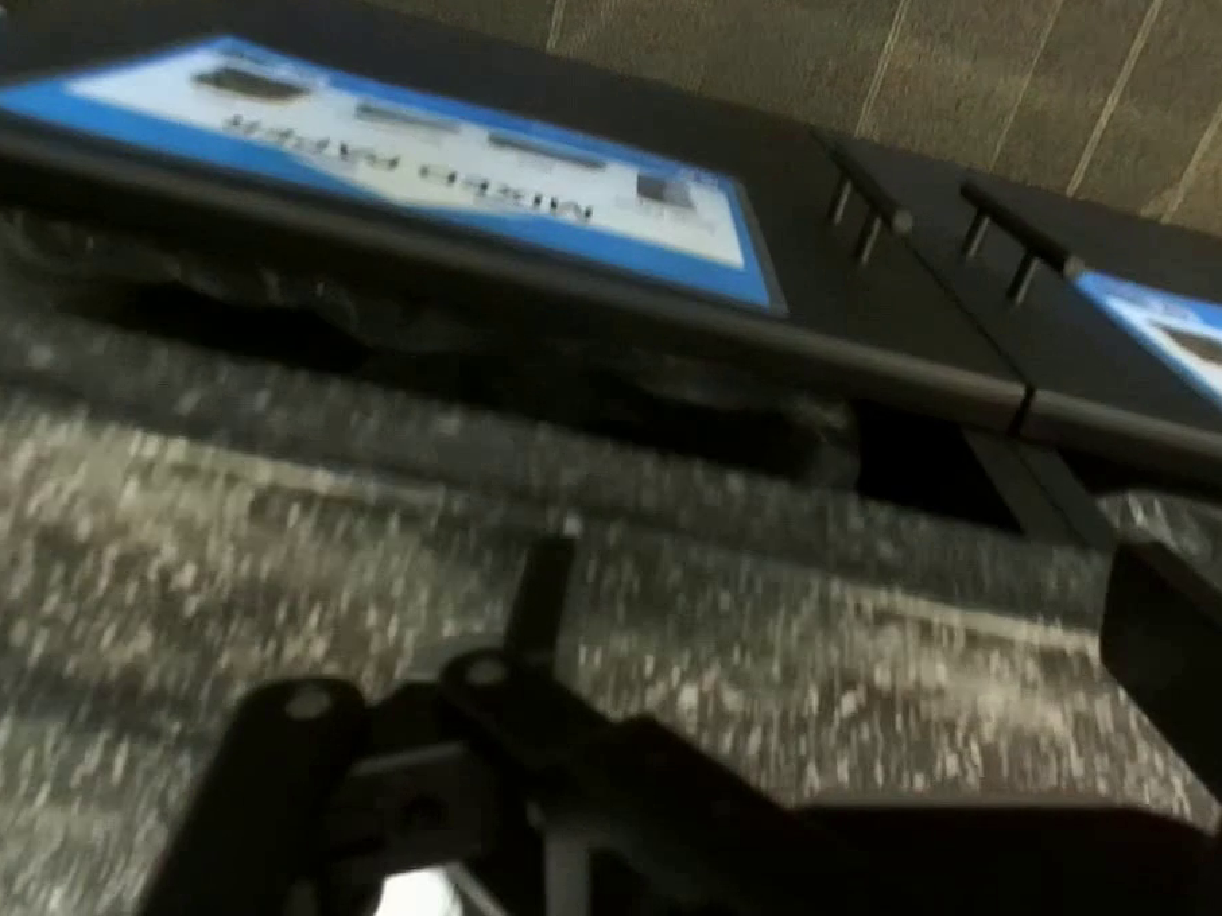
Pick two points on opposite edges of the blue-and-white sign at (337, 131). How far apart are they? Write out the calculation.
Physical span ≈ 28.6 cm
Opposite edges: (89, 68), (757, 240)
Apparent span = √((757 − 89)² + (240 − 68)²) = 690 px
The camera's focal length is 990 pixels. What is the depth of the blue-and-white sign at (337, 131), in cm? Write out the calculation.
Depth = focal length × physical span ÷ apparent span = 990 × 28.6 ÷ 690 = 41.0 cm
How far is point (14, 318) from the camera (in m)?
0.180
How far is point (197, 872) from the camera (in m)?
0.082
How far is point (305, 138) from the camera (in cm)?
39.3
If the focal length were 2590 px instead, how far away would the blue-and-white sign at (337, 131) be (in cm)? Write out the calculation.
Depth = focal length × physical span ÷ apparent span = 2590 × 28.6 ÷ 690 = 107.4 cm
